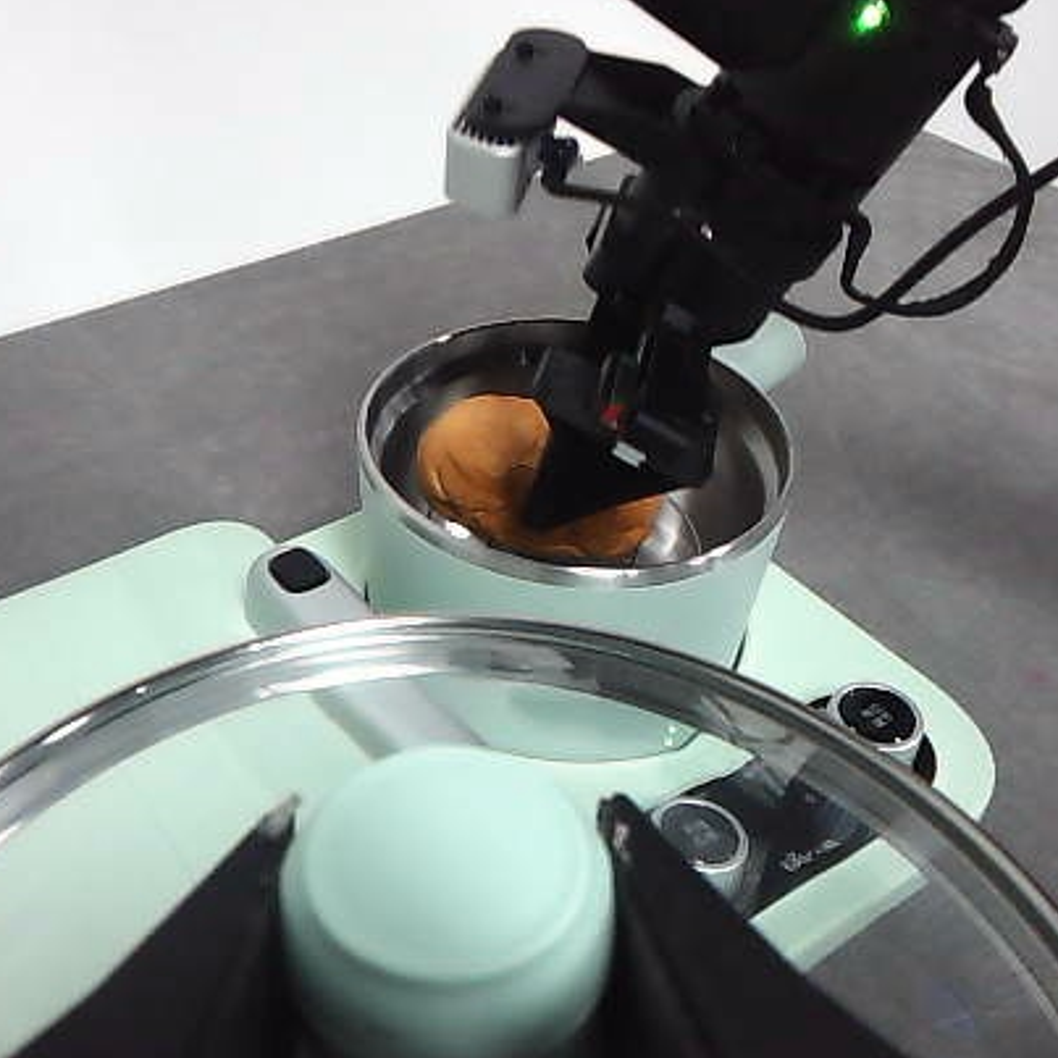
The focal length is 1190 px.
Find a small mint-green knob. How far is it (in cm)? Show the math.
Pixel: (447, 899)
Edge pixels: (324, 798), (568, 1041)
Apparent span = √((568 - 324)² + (1041 - 798)²) = 344 px
Actual span ≈ 2.8 cm
Depth = focal length · actual span / apparent span = 1190 · 2.8 / 344 = 9.7 cm
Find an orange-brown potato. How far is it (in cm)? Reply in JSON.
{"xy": [484, 444], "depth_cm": 44.3}
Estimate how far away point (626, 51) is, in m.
0.900
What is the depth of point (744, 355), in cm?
51.0
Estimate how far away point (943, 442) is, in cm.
67.2
